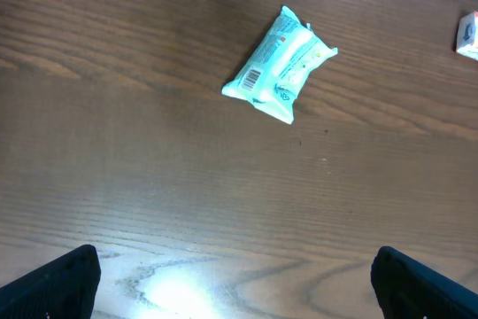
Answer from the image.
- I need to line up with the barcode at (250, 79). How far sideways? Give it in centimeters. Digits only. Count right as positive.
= 2
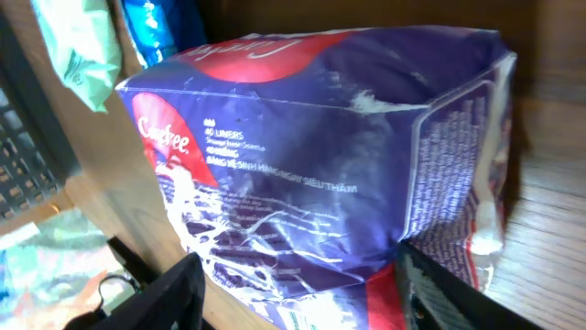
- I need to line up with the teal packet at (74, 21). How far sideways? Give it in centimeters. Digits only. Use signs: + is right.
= -14
